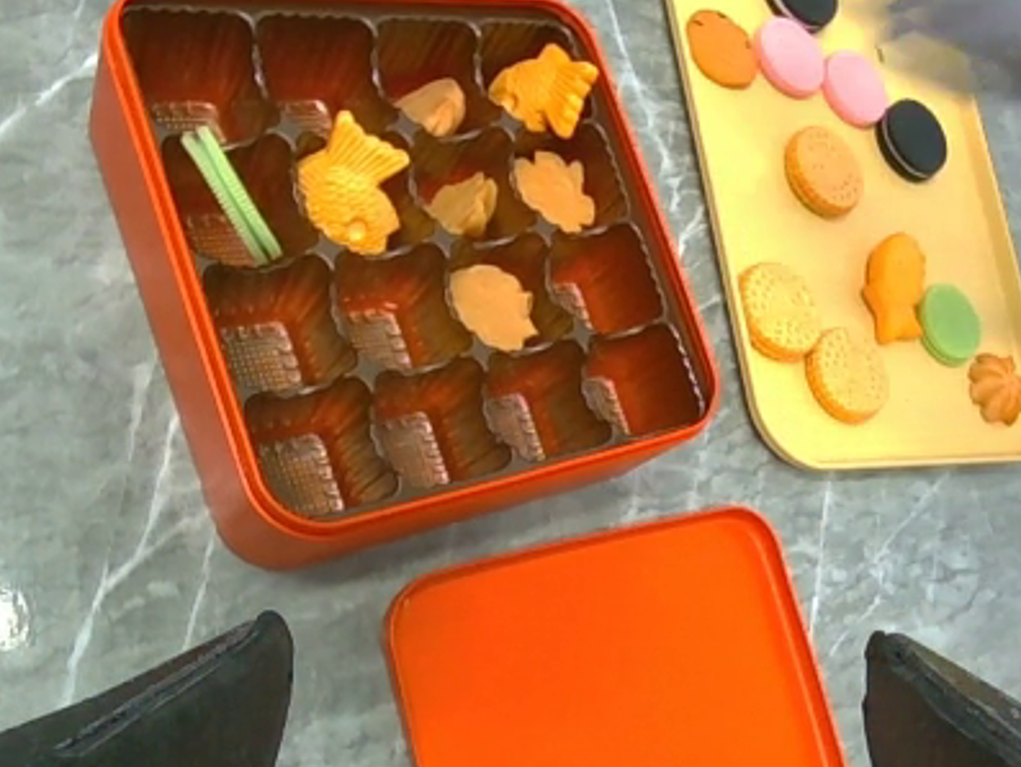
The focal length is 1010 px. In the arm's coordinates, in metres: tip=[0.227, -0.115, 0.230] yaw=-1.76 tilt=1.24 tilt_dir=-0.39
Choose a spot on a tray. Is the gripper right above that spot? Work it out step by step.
Tray: at (721, 176)
Where the gripper would land: (252, 751)
Offset right in the image ≈ 0.187 m
Offset up in the image ≈ 0.288 m
Image right, in the arm's axes = (cos(yaw), sin(yaw)) = (cos(-1.76), sin(-1.76)) = (-0.188, -0.982)
Image up, in the arm's axes = (-sin(yaw), cos(yaw)) = (0.982, -0.188)
Move = offset right * image right + offset up * image up = 0.187 * (-0.188, -0.982) + 0.288 * (0.982, -0.188) = (0.248, -0.238) m
Goal = tip + move = (0.227, -0.115) + (0.248, -0.238) = (0.475, -0.353) m
Distance to move = sqrt(0.248^2 + (-0.238)^2) = 0.344 m
Lined up (within 0.02 m)? 0.344 >= 0.02, so no
